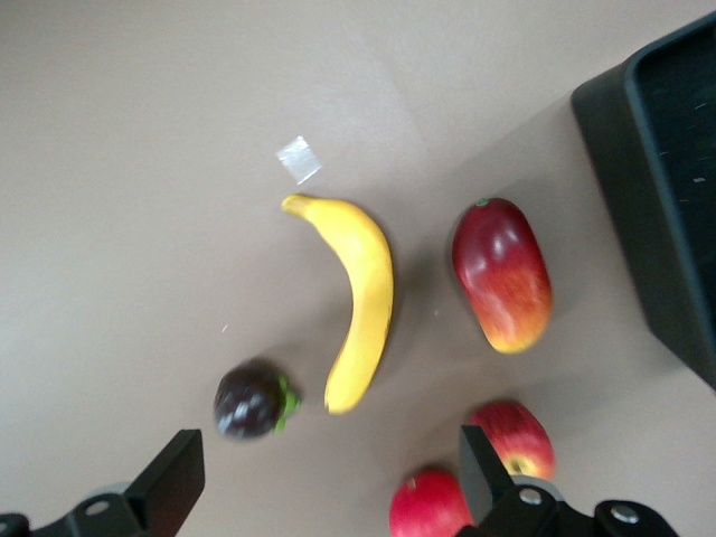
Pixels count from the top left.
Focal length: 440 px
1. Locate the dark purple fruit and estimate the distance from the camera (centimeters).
<248, 398>, 35.2 centimetres
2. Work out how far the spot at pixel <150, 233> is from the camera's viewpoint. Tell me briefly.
Roughly 36.5 centimetres from the viewpoint.
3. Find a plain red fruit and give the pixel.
<431, 506>
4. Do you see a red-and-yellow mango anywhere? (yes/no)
Yes
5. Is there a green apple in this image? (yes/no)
No
